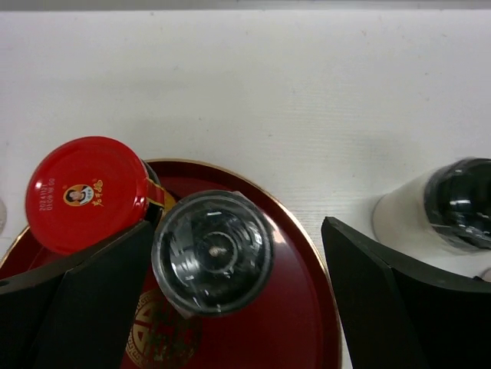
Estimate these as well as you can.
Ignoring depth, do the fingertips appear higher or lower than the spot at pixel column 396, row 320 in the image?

higher

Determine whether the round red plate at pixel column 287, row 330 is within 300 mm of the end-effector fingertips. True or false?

true

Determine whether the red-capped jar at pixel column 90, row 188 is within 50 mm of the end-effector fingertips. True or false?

false

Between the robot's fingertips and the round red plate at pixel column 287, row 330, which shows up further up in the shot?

the robot's fingertips

